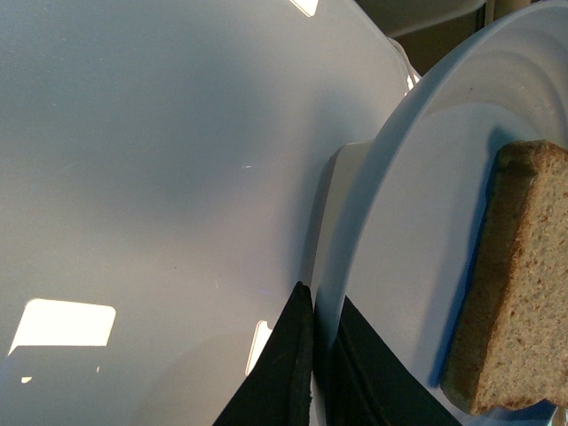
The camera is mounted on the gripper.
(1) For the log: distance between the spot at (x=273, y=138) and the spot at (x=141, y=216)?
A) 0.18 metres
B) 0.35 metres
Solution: A
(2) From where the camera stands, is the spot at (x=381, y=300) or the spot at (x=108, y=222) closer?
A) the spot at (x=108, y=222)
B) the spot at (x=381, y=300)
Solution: B
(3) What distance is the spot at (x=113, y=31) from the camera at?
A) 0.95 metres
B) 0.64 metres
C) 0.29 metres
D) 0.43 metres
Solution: C
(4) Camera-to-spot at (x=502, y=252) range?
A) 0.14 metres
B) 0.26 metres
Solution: A
